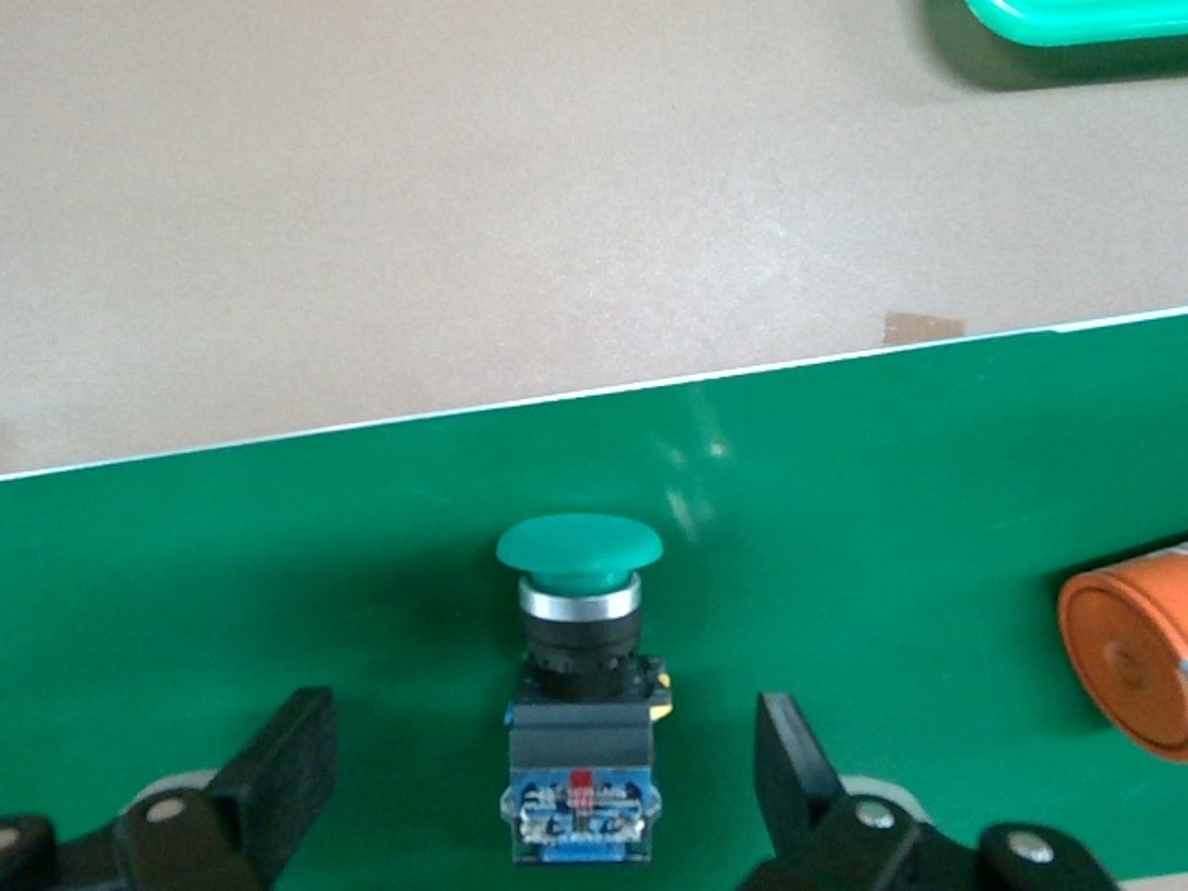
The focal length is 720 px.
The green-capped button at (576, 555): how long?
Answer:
The true length of the green-capped button at (576, 555), not its pixel size, is 4.0 centimeters.
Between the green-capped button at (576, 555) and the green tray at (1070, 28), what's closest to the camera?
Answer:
Weighing the green-capped button at (576, 555) against the green tray at (1070, 28) for camera distance, the nearer is the green-capped button.
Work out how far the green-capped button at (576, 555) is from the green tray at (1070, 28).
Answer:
Going straight from the green-capped button at (576, 555) to the green tray at (1070, 28) covers 22.8 centimeters.
